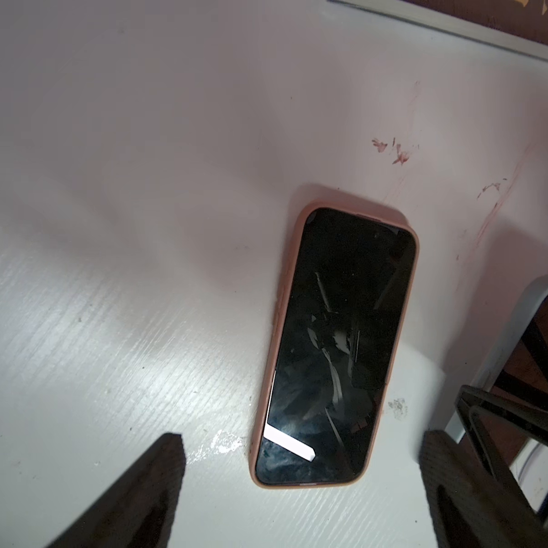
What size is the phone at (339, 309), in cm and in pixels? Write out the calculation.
True size: about 15.1 cm
Endpoints: (299, 485), (361, 213)
Size in pixels = sqrt((361 - 299)^2 + (485 - 213)^2) = 279 px
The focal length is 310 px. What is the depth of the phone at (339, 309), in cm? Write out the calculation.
Depth = focal length * true size / size in pixels = 310 * 15.1 / 279 = 16.8 cm
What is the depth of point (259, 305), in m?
0.165
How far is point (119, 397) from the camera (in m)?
0.147
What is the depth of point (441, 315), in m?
0.208
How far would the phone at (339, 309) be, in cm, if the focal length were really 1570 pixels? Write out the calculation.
Depth = focal length * true size / size in pixels = 1570 * 15.1 / 279 = 85.0 cm
